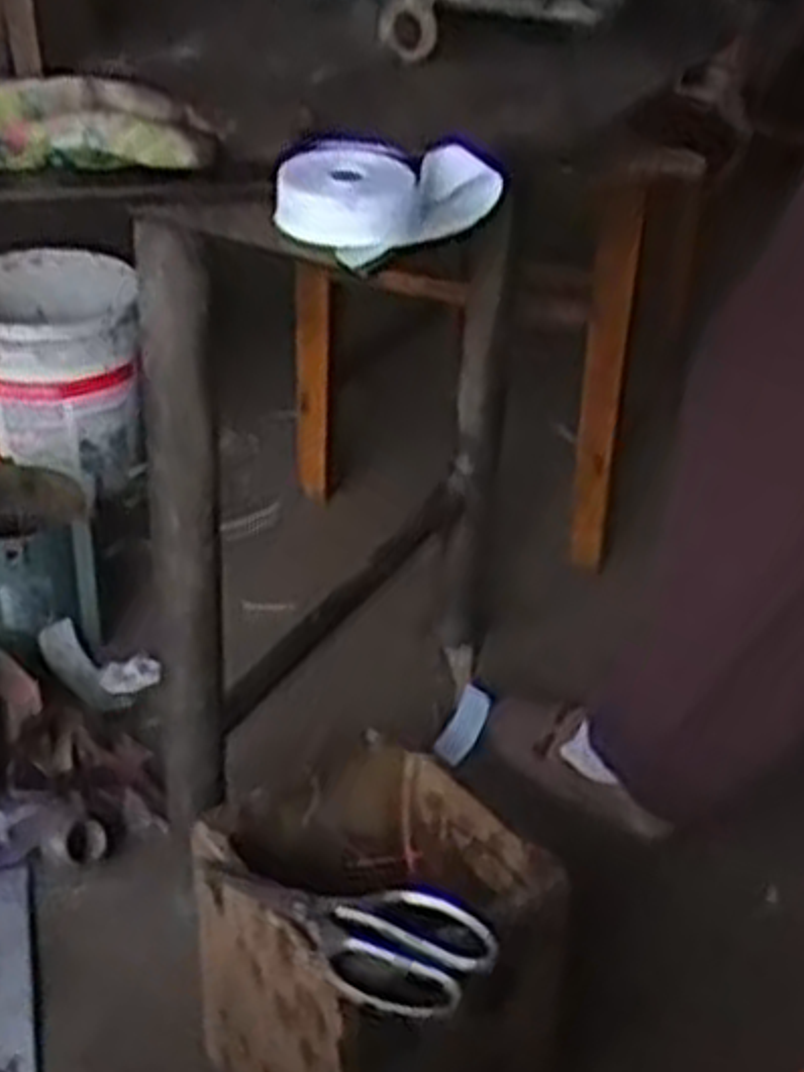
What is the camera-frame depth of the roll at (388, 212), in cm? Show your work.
Opposite edges: (274, 192), (503, 198)
True span across the line of sight ≈ 12.7 cm
Span in pixels = √((503 - 274)² + (198 - 192)²) = 229 px
Focal length ≈ 1500 px
Distance = focal length × true span / span in pixels = 1500 × 12.7 / 229 = 83.2 cm
